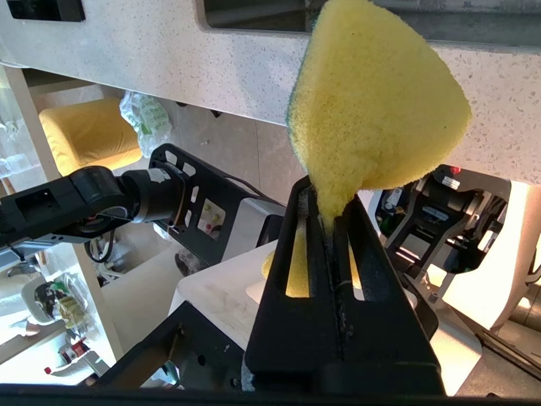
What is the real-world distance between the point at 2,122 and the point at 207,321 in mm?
1228

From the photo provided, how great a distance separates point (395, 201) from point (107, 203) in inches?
32.92

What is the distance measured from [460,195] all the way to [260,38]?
795 millimetres

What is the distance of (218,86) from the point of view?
48.1 cm

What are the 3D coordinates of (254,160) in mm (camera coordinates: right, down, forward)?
(-77, -200, 1744)

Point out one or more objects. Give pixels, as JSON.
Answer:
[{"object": "yellow sponge", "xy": [377, 107]}]

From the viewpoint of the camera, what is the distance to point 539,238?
34.43 inches

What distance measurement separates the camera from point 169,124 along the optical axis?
6.809 ft

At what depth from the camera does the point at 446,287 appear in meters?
1.070

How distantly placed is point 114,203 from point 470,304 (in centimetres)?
99.5

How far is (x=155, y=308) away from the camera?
181.2 cm

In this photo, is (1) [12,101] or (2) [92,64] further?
(1) [12,101]

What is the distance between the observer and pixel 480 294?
3.270 feet

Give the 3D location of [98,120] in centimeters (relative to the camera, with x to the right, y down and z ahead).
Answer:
(-93.9, -44.8, 203.2)

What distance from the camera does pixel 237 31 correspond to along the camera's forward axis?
0.436 meters

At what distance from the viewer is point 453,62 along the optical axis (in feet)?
0.984

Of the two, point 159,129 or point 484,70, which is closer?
point 484,70

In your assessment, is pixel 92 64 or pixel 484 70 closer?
pixel 484 70
